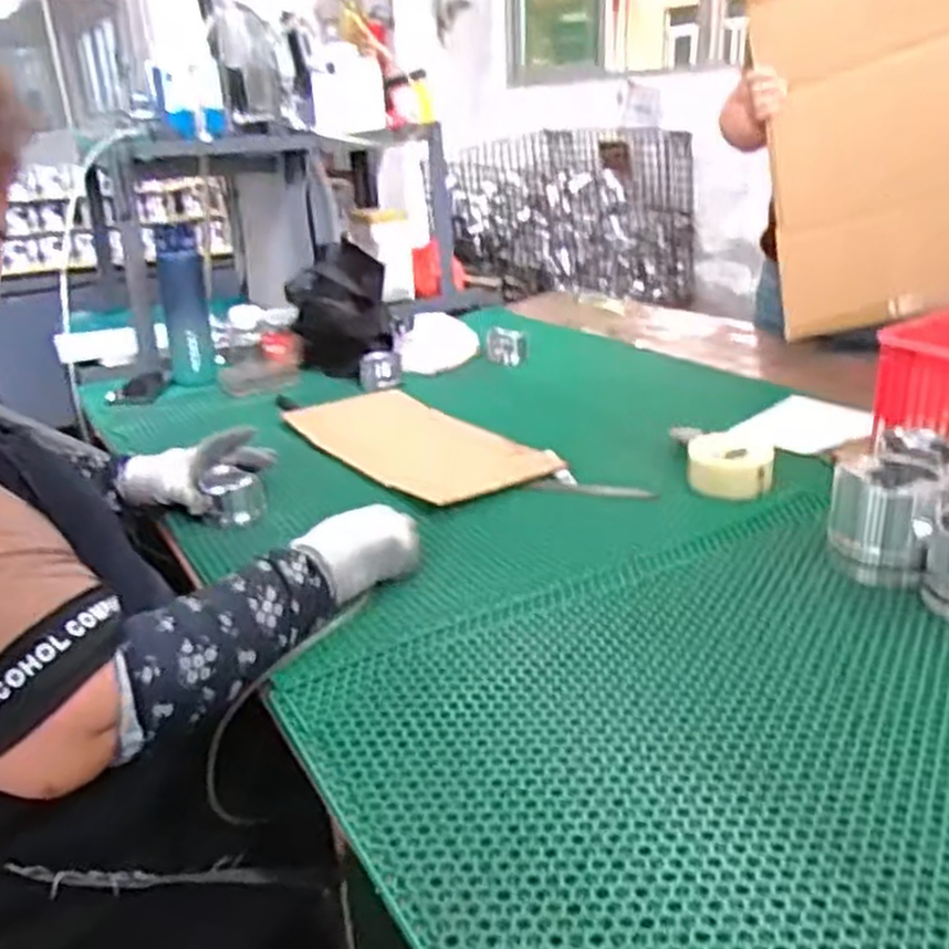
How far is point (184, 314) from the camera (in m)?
1.419
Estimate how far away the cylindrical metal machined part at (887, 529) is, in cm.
84.0
